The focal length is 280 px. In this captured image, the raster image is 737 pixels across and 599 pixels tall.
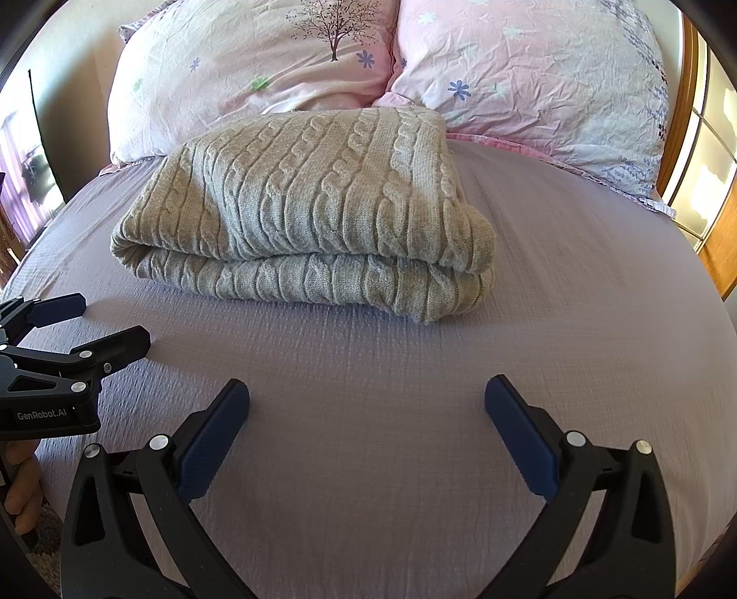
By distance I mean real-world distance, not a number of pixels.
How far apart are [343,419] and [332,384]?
16mm

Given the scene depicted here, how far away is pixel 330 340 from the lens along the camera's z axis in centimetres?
12.6

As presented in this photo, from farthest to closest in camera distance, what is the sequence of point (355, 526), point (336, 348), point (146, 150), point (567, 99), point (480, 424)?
point (146, 150) → point (567, 99) → point (336, 348) → point (480, 424) → point (355, 526)

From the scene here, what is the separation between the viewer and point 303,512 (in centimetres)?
8.0

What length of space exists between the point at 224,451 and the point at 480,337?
0.384ft

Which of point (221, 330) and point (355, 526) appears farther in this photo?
point (221, 330)

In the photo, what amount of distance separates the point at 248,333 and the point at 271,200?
63 millimetres

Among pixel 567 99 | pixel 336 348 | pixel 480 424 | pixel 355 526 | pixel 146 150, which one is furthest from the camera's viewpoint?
pixel 146 150

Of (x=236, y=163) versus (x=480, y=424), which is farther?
(x=236, y=163)

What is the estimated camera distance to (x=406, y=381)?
0.371 feet

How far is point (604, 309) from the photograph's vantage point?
0.132m

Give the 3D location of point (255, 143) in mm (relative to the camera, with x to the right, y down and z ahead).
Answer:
(-65, -92, 139)

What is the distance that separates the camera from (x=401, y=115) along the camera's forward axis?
0.176 m

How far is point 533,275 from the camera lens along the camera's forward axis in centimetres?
15.0

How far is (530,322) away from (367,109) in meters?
0.189

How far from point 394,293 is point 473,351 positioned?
4.5 centimetres

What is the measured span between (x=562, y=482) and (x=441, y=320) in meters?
0.093

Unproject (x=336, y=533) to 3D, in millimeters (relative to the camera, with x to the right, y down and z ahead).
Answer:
(-11, 81, 75)

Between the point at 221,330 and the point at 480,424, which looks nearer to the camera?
the point at 480,424

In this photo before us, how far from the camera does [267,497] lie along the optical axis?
3.23 inches

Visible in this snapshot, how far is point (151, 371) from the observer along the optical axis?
0.112 meters

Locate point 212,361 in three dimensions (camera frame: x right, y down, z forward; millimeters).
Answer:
(-73, 28, 118)

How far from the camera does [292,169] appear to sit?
4.88 inches
